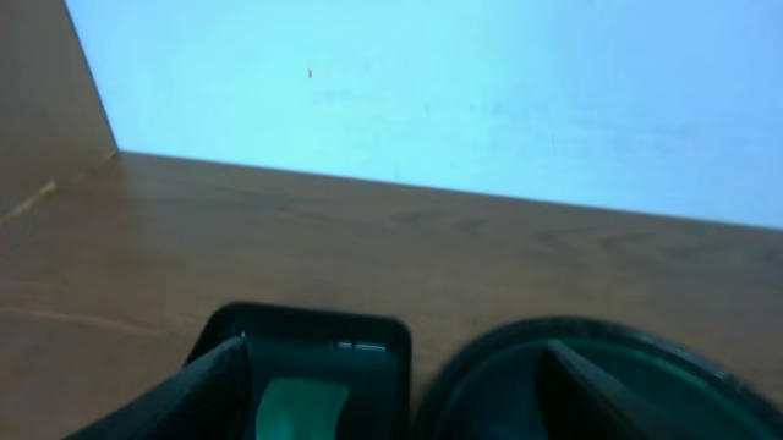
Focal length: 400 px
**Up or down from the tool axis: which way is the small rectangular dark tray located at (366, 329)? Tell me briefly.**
The gripper should go down.

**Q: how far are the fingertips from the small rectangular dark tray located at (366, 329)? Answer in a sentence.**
The small rectangular dark tray located at (366, 329) sits 29.9 cm from the gripper's fingertips.

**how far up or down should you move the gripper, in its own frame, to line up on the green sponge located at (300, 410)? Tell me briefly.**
It's 19.6 cm down.

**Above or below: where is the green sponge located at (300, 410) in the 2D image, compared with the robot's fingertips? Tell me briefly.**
The green sponge located at (300, 410) appears below the robot's fingertips in the 2D image.

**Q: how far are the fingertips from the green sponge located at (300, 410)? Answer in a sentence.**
The green sponge located at (300, 410) sits 25.2 cm from the gripper's fingertips.

